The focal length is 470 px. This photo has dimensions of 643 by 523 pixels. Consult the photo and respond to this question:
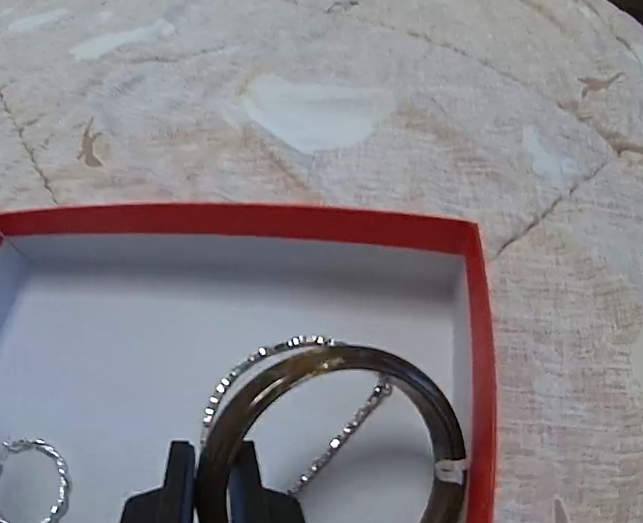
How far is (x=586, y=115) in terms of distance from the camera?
10.58 inches

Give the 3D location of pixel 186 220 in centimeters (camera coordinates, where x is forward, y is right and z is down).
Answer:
(17.2, -5.0, -1.6)

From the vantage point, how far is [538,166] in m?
0.23

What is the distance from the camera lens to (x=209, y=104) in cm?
28.3

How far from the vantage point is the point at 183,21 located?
0.42m

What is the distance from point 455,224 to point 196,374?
10.7 cm

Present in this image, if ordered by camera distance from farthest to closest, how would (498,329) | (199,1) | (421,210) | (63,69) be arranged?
(199,1)
(63,69)
(421,210)
(498,329)

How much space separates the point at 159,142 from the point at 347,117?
0.11 meters

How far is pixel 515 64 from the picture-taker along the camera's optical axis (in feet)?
1.02

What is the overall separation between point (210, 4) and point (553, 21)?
1.137 ft

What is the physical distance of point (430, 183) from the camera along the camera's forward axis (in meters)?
0.22

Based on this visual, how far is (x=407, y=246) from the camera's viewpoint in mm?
166

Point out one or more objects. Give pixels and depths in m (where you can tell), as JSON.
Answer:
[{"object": "dark brown translucent bangle", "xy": [403, 374]}, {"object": "chain necklace", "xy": [337, 441]}, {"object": "shallow red-rimmed white box", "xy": [235, 218], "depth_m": 0.169}]

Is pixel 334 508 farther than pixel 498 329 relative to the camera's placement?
No

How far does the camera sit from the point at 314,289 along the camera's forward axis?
0.598 ft

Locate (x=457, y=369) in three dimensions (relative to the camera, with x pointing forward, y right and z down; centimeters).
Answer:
(15.6, 4.8, 3.5)

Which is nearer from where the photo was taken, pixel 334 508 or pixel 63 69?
pixel 334 508

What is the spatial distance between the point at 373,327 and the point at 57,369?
0.13 metres
